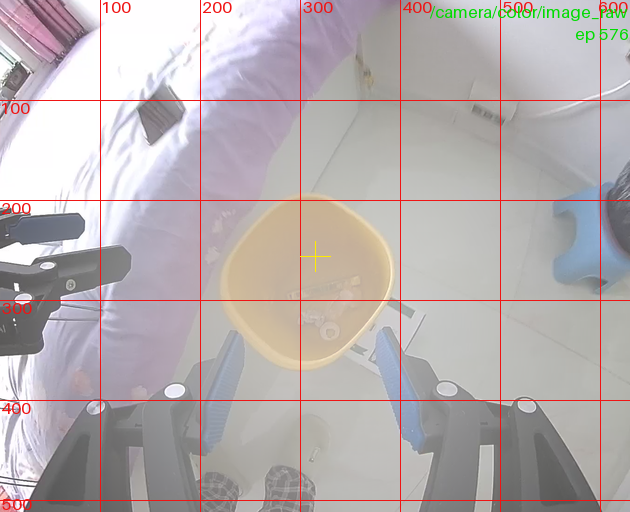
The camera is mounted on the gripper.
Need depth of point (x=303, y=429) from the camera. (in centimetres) ~61.4 cm
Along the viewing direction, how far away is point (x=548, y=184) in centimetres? ~68.8 cm
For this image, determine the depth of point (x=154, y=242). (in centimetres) ~32.7 cm
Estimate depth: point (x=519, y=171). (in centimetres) ~71.9 cm
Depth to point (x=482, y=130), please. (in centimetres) ~74.7 cm
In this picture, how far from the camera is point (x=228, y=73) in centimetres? ~34.6 cm
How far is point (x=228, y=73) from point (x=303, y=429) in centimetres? ~75.7 cm
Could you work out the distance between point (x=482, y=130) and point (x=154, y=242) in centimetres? ~94.4 cm
